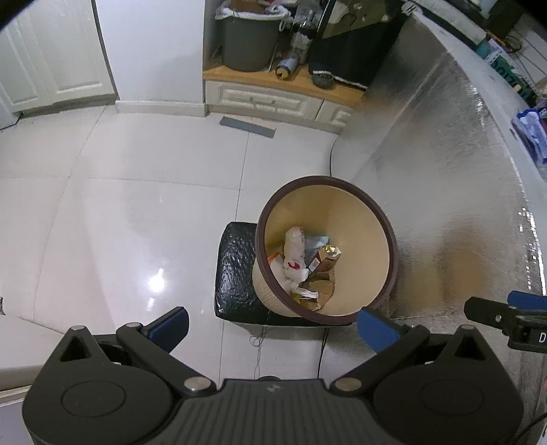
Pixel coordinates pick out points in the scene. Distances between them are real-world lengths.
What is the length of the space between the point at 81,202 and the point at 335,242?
0.968 metres

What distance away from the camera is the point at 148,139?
0.938 meters

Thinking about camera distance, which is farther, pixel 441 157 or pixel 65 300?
pixel 65 300

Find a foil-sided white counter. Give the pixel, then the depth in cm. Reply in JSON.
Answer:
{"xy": [444, 171], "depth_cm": 38.1}

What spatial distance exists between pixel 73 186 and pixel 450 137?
1271 mm

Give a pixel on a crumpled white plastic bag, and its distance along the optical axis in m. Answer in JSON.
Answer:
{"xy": [294, 255], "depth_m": 0.568}

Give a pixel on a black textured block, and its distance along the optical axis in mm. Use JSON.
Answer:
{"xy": [236, 274], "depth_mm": 618}

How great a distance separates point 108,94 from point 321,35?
0.992 metres

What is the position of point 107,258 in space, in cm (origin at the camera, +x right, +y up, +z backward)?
(-59.7, -2.9, -78.0)

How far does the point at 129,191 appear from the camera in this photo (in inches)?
33.97

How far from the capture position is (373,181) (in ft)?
2.190

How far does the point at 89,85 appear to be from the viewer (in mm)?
775

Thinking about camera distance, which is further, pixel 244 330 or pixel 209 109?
pixel 209 109

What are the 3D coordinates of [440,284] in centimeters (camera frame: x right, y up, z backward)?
(29.1, -6.0, -37.3)

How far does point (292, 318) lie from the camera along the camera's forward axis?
61.8cm

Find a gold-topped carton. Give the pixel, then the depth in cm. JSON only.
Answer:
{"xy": [327, 257], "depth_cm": 57.0}

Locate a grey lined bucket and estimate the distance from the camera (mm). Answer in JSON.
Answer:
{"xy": [249, 37], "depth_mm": 663}

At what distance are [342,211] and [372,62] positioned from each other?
76.3 centimetres

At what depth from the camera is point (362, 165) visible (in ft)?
2.424

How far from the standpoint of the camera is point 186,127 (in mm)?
984

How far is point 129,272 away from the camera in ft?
2.570

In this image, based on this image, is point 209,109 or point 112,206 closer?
point 112,206
